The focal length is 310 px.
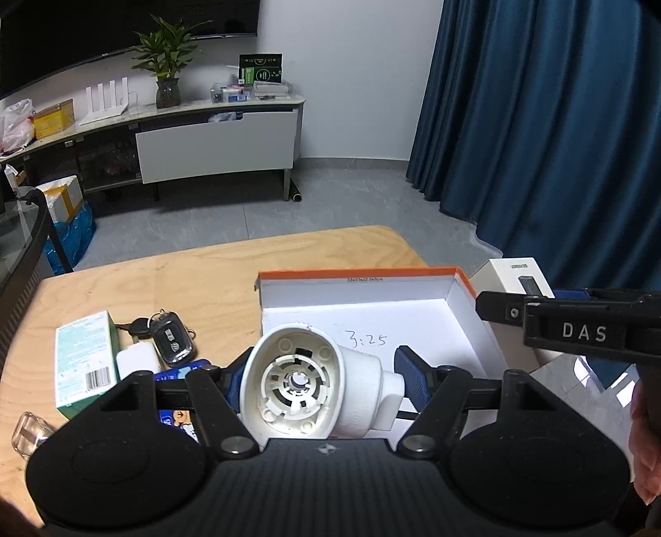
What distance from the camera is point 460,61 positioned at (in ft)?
3.472

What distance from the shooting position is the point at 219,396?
8.1 cm

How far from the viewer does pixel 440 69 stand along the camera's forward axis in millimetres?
1179

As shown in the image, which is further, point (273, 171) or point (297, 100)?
point (273, 171)

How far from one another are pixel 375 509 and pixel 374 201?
1474 millimetres

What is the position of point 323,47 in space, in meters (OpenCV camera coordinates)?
(-0.029, -1.129, 1.165)

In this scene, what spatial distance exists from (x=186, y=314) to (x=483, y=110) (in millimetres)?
1360

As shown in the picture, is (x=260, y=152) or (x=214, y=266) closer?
(x=214, y=266)

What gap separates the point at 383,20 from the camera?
43.27 inches

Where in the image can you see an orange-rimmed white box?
(462,285)

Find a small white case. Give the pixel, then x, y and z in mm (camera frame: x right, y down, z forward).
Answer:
(138, 359), at (-167, 67, 227)

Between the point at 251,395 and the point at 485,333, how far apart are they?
266 millimetres

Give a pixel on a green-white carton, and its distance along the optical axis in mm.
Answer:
[84,355], 211 mm

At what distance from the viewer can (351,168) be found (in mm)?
1701

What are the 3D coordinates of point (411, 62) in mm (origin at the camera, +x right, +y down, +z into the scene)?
(436, -1171, 1295)

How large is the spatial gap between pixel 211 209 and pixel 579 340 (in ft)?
4.361

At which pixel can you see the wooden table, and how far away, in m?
[206,268], 0.367 m

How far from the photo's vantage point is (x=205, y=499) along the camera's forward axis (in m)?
0.041

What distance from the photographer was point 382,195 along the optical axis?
4.951 feet

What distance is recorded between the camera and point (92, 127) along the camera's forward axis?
32.43 inches

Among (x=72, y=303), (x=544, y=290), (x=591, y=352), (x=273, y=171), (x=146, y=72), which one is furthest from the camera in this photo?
(x=273, y=171)
